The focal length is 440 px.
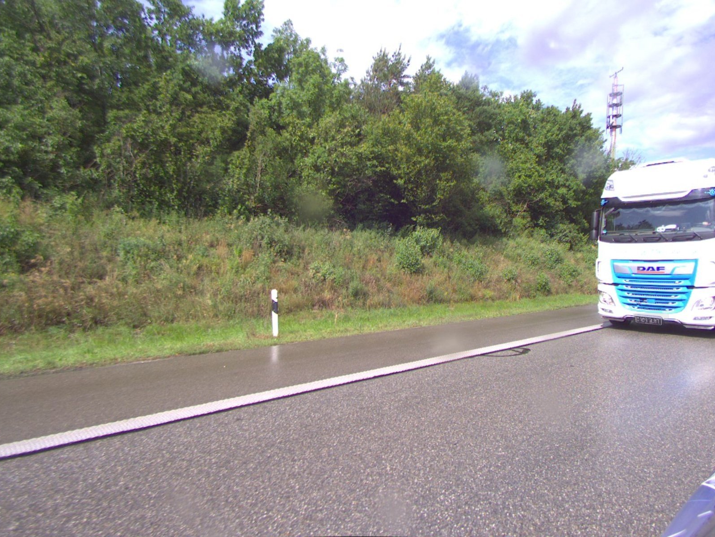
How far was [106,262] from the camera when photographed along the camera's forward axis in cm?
1109

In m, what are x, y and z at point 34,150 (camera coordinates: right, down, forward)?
(-10.94, -3.85, 15.04)

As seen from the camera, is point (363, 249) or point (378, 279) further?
point (363, 249)

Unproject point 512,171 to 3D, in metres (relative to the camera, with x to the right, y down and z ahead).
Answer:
(10.59, -6.40, 30.17)

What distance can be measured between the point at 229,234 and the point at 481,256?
39.4ft

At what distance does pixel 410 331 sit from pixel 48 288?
778cm

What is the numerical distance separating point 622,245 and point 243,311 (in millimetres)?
9453

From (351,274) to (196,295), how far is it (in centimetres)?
515

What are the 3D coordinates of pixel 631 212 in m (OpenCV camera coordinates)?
(7.07, -1.39, 11.40)

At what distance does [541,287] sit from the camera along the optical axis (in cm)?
2185

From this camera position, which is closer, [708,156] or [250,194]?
[708,156]

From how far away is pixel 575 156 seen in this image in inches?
1269

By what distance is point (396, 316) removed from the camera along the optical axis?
1403 centimetres

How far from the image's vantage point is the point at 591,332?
9.70 m

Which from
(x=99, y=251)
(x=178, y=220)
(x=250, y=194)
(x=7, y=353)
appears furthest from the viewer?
(x=250, y=194)

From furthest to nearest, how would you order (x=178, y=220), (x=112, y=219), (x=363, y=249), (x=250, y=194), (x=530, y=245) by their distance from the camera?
(x=530, y=245) → (x=250, y=194) → (x=363, y=249) → (x=178, y=220) → (x=112, y=219)

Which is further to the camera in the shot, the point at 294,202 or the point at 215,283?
the point at 294,202

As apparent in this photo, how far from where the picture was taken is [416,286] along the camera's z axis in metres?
16.3

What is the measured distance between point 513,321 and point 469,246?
11855 millimetres

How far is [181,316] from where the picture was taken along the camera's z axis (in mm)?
10607

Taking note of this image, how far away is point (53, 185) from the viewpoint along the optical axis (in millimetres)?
14182

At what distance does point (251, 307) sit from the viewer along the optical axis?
11728mm

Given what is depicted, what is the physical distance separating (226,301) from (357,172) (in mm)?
10697
